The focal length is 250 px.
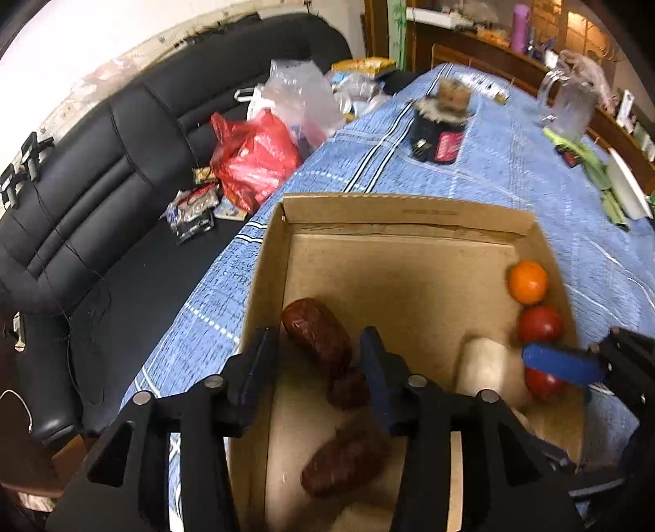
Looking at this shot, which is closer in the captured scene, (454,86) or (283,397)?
(283,397)

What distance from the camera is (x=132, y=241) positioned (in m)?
0.704

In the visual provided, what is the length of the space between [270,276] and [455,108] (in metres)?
0.226

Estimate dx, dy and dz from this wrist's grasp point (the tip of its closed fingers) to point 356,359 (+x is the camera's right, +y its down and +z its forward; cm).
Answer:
(2.4, 1.7, 0.5)

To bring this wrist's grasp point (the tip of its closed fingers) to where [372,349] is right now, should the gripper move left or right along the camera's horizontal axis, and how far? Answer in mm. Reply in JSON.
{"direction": "right", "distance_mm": 23}

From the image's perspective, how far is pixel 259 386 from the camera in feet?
0.285

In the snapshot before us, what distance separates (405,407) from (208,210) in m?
0.706

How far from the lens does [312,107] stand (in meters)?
0.545

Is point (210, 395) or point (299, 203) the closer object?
point (210, 395)

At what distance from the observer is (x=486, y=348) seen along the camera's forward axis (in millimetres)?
109

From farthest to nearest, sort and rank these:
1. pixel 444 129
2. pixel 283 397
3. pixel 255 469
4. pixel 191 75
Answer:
pixel 191 75, pixel 444 129, pixel 283 397, pixel 255 469

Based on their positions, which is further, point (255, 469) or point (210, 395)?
point (255, 469)

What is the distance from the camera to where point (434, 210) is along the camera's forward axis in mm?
154

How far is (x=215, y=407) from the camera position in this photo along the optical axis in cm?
6.7

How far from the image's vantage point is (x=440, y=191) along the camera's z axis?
206mm

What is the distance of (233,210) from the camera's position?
656 millimetres

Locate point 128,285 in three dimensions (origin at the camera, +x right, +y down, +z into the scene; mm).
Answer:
(-577, 51, 626)

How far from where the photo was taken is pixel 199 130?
0.694m

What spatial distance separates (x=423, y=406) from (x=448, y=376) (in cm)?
8.5

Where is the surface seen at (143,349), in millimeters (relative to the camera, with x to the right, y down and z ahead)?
(-447, 211, 524)

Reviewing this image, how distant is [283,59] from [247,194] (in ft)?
2.168

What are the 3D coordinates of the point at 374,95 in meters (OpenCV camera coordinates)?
(0.218, -0.636, 0.751)

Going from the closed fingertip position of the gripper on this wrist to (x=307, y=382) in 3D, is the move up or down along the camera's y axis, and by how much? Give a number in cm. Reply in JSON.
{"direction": "down", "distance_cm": 3.0}

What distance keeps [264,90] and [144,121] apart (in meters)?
0.426

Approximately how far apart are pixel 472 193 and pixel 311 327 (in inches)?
7.80

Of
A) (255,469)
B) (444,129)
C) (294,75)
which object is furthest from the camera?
(294,75)

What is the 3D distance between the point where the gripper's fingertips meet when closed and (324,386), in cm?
3.2
